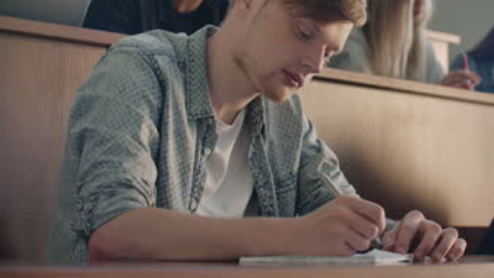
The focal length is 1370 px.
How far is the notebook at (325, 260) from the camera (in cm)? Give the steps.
Endpoints: (240, 257), (411, 256)
Real size: about 19.3 cm
Size in the image = sqrt((411 - 240)^2 + (257 - 256)^2) = 171 px
Depth = focal length * real size / size in the image = 1370 * 19.3 / 171 = 154.6 cm
